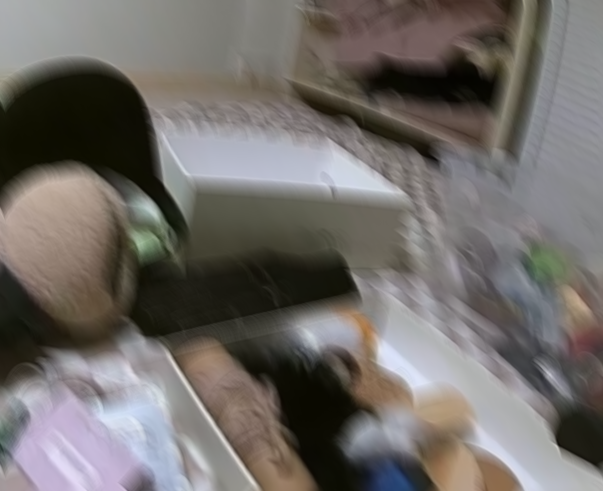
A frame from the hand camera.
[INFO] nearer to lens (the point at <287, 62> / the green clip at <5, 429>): green clip at <5, 429>
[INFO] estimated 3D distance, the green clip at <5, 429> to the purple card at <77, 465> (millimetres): 66
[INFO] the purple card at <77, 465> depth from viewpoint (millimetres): 273
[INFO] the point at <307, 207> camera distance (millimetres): 596
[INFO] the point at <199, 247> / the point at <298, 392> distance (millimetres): 259
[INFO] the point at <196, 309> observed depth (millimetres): 474
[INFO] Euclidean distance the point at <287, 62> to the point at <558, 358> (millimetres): 1430
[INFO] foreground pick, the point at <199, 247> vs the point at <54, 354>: point at <54, 354>
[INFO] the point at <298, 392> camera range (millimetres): 358
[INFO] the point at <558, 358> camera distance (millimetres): 513
